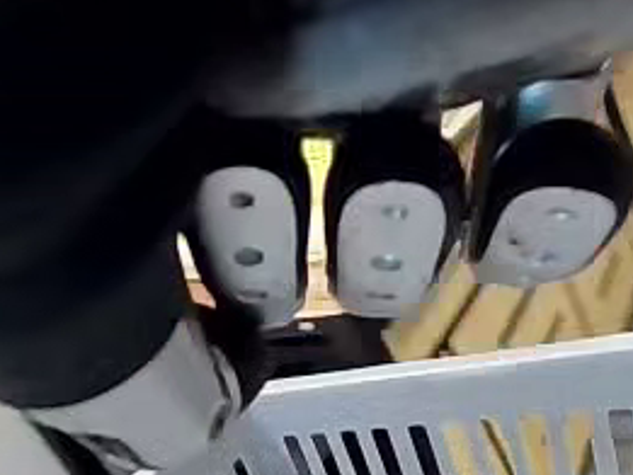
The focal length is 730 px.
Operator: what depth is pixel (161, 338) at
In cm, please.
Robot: The depth of pixel (161, 338) is 8.7 centimetres.
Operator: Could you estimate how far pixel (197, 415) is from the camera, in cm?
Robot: Pixel (197, 415) is at a depth of 10.1 centimetres.
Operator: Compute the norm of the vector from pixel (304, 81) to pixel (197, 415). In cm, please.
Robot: The vector from pixel (304, 81) to pixel (197, 415) has a length of 5.1 centimetres.
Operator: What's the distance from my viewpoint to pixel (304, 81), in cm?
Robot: Relative to the camera, pixel (304, 81) sits at a depth of 7.2 centimetres.
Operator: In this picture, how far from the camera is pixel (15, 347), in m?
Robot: The camera sees pixel (15, 347) at a depth of 0.075 metres.
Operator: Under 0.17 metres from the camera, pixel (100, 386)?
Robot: Yes
